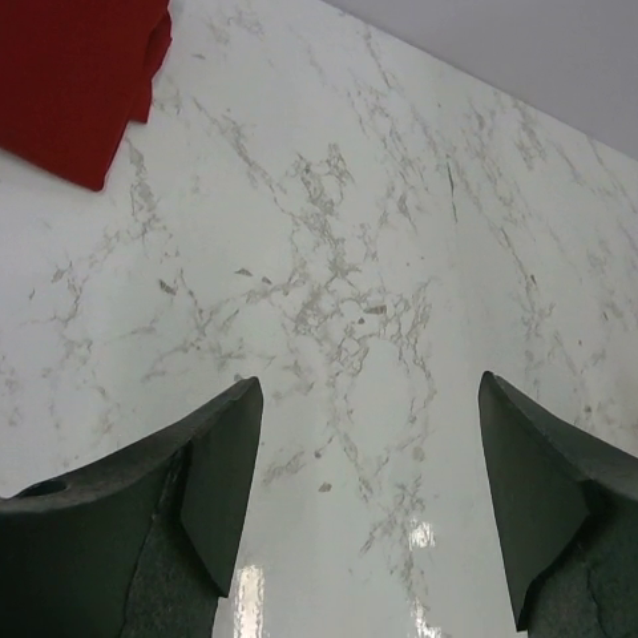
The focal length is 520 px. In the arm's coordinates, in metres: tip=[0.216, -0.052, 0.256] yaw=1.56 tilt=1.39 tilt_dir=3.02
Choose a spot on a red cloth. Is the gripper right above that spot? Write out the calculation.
Red cloth: pixel (49, 76)
Where the gripper would land: (187, 501)
Offset right in the image: about -0.151 m
Offset up in the image: about 0.287 m
Image right, in the arm's axes = (cos(yaw), sin(yaw)) = (cos(1.56), sin(1.56)) = (0.011, 1.000)
Image up, in the arm's axes = (-sin(yaw), cos(yaw)) = (-1.000, 0.011)
Move = offset right * image right + offset up * image up = -0.151 * (0.011, 1.000) + 0.287 * (-1.000, 0.011) = (-0.289, -0.148) m
Goal = tip + move = (0.216, -0.052) + (-0.289, -0.148) = (-0.073, -0.200) m
Distance to move = sqrt((-0.289)^2 + (-0.148)^2) = 0.325 m
Lined up (within 0.02 m)? 0.325 >= 0.02, so no
